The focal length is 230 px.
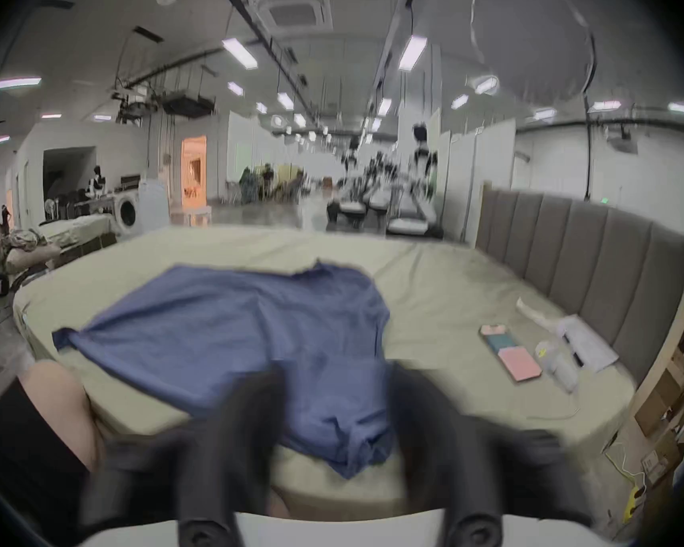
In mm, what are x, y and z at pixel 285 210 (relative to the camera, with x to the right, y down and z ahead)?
(-1460, -1635, 5655)

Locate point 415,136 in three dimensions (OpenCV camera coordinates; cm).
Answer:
(91.8, -166.9, 236.9)

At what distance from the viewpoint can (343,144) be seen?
7445 mm

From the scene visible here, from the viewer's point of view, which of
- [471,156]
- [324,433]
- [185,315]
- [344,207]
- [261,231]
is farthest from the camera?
[344,207]

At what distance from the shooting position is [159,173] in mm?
5445

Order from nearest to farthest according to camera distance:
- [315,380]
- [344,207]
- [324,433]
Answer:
[324,433]
[315,380]
[344,207]

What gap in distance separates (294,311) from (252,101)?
30.826ft

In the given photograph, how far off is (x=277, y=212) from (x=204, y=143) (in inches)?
165.67

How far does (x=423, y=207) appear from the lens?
2623 millimetres

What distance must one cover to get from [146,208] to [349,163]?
3.263m

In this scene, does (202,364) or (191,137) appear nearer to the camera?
(202,364)

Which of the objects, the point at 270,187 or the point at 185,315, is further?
the point at 270,187

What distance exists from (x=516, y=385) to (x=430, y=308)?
0.884 ft

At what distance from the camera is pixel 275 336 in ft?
1.176

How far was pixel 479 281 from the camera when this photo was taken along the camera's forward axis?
68.3 centimetres

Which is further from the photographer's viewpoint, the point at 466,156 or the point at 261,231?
the point at 466,156

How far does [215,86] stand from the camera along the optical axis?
220.22 inches

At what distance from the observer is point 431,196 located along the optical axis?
259.9cm

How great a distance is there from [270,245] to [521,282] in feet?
3.297

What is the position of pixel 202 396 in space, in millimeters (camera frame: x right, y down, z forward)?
(-179, 161, 230)

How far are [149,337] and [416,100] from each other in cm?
707.3

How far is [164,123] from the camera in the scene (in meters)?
4.942

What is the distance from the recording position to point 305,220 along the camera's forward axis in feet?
14.888
